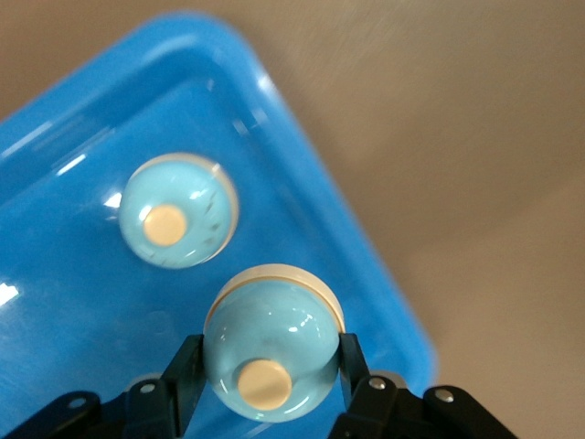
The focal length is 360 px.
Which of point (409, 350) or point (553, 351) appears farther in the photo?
point (553, 351)

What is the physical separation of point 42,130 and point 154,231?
7.1 cm

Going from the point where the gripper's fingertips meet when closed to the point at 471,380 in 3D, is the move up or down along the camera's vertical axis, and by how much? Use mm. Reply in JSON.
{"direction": "down", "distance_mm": 59}

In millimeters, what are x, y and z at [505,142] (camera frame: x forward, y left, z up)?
(220, -132, 49)

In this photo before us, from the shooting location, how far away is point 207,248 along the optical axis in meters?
0.18

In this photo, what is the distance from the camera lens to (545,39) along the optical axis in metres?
0.21

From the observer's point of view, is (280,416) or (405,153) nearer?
(280,416)

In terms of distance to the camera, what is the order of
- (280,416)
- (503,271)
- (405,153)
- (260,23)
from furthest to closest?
(503,271) → (405,153) → (260,23) → (280,416)

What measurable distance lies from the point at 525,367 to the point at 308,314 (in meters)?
0.22

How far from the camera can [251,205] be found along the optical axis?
21.5cm

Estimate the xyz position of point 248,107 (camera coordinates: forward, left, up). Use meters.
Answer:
(0.175, 0.023, 0.056)

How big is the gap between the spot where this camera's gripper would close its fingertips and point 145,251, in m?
0.08

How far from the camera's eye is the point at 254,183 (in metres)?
0.21

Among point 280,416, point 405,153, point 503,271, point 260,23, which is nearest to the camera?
point 280,416

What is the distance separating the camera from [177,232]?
0.17 meters

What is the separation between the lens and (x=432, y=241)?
0.23 meters

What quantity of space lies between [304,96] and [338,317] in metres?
0.13

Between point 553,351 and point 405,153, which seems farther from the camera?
point 553,351

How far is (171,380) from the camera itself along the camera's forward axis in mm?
119

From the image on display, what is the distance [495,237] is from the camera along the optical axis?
23.4cm

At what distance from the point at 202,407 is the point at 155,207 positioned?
15.5 centimetres

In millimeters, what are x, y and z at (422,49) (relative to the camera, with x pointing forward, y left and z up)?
(203, -74, 99)

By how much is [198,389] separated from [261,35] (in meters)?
0.18

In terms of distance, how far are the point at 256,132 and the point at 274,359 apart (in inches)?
4.61

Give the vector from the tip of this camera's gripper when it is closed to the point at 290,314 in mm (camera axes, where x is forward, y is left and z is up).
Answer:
(-32, -9, 25)

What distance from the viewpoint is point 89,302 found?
220 millimetres

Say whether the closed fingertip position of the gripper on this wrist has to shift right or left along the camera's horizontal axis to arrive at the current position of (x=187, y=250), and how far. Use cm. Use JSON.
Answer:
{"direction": "left", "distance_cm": 4.3}
